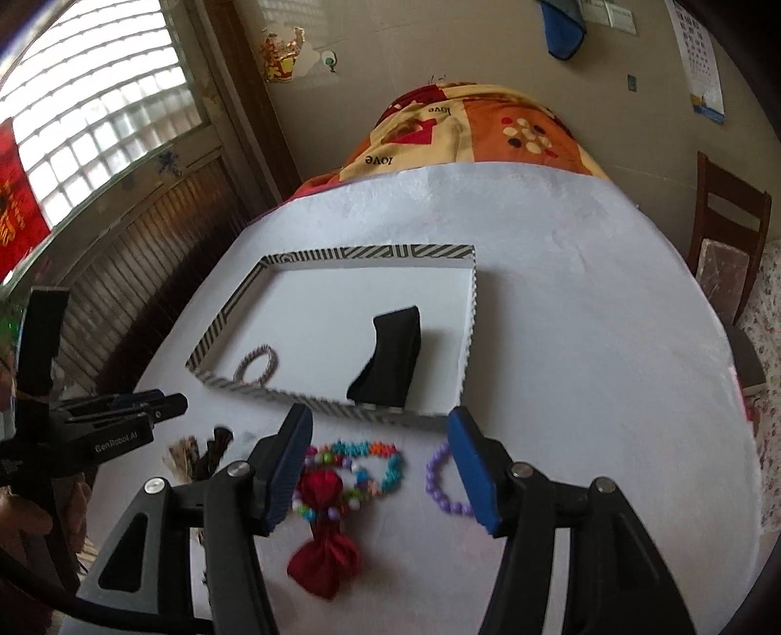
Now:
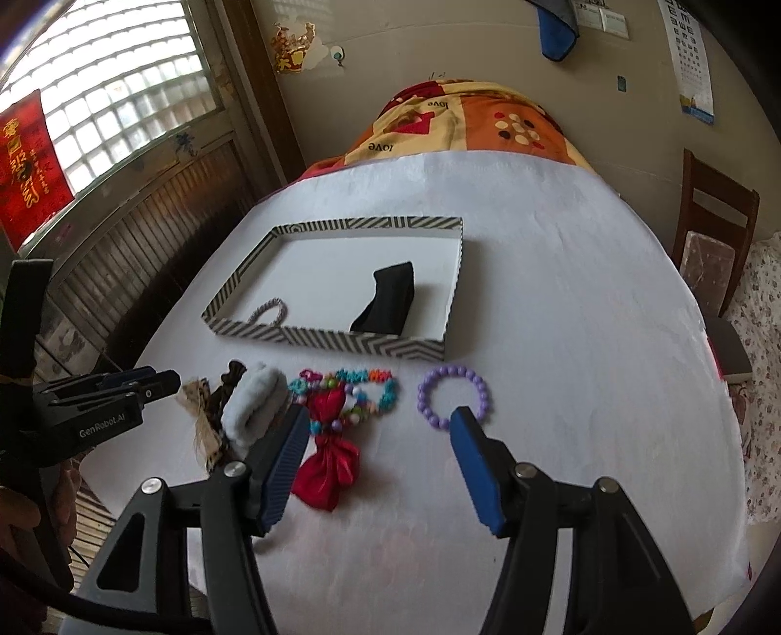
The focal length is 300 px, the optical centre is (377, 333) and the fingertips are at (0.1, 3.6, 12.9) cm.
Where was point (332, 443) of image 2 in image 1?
[329, 532]
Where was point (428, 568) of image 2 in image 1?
out of view
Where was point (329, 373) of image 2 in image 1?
[324, 446]
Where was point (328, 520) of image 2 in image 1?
[328, 607]
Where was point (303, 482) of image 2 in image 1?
[301, 565]
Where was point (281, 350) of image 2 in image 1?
[272, 410]
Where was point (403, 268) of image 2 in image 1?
[408, 314]
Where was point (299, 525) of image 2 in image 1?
[299, 607]
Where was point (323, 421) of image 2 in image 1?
[318, 508]
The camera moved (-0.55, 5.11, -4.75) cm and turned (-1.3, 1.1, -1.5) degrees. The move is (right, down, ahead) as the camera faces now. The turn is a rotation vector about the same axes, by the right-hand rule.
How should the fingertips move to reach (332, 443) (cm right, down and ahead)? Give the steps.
In image 1: (329, 532)
Lens distortion: too large to triangulate
Estimated depth ≈ 22.3 cm
Right of the camera ≈ -3.5 cm
Down from the camera ≈ 8.6 cm
Offset = (right, down, depth) − fingertips = (-3.5, 8.6, 22.3) − (0.1, 3.6, 12.9) = (-3.6, 5.0, 9.4) cm
Between the fingers? no
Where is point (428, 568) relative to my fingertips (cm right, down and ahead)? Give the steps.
In image 1: out of view, so can't triangulate
Estimated depth ≈ 17.2 cm
Right of the camera ≈ 3.9 cm
Down from the camera ≈ 17.7 cm
Offset = (right, down, depth) − fingertips = (3.9, 17.7, 17.2) − (0.1, 3.6, 12.9) = (3.8, 14.1, 4.3) cm
Between the fingers? no
